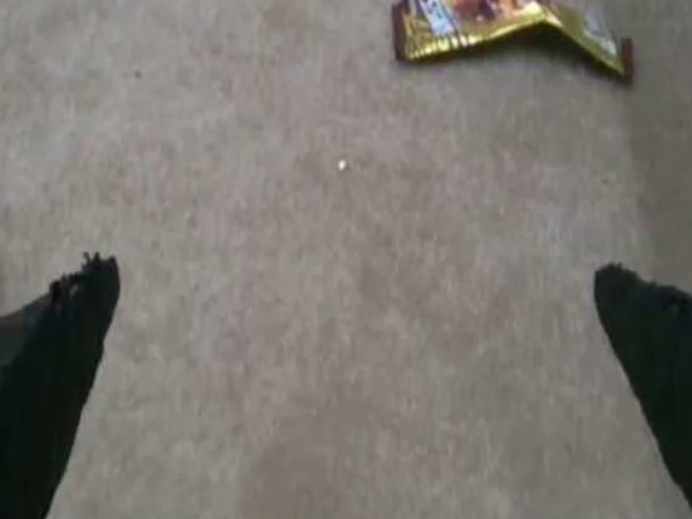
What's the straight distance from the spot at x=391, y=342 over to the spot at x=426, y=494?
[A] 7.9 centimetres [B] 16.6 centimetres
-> A
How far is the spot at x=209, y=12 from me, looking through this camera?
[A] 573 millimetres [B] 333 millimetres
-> A
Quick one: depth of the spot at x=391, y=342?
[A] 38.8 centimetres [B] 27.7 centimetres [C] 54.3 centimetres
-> A
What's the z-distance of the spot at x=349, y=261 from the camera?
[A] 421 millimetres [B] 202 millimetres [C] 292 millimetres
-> A
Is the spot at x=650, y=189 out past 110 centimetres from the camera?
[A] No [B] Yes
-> A
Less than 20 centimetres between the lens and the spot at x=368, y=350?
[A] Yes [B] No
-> B
